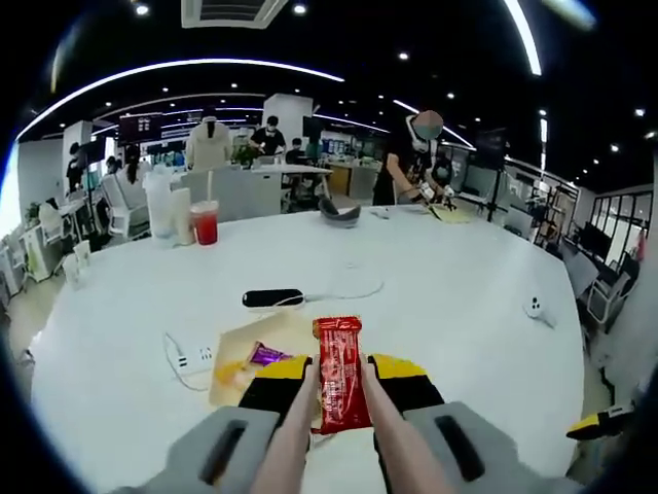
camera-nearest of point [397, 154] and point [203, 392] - Point [203, 392].
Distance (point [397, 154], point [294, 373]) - 1.477 metres.
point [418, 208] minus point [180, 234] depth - 0.808 metres.
